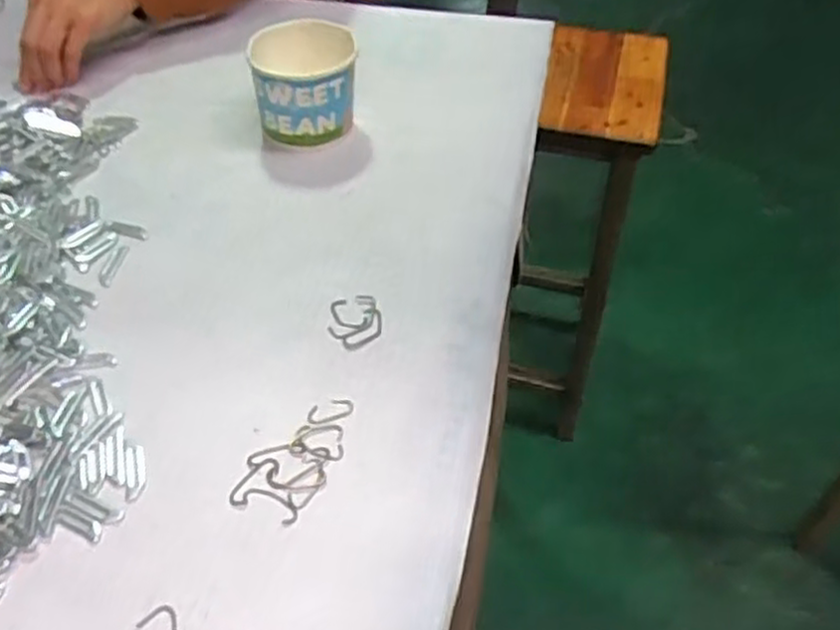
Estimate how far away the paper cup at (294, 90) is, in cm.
63.9
